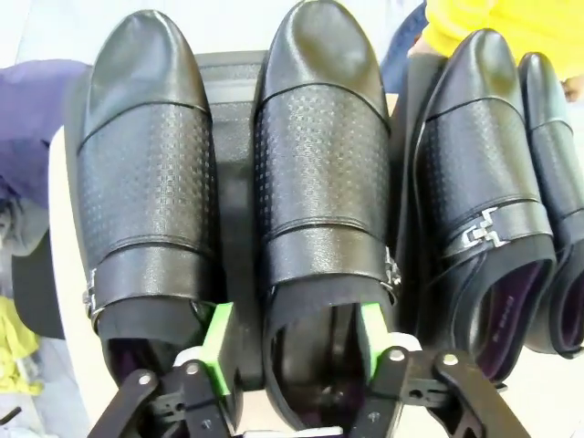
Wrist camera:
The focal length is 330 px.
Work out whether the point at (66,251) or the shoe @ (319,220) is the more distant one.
The point at (66,251)
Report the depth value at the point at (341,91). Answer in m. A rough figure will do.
Around 0.15 m
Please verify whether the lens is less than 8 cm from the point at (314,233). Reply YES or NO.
NO
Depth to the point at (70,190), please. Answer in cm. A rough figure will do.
Around 19 cm
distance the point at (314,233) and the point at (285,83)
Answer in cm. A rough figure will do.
Around 7 cm
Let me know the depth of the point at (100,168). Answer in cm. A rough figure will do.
Around 15 cm
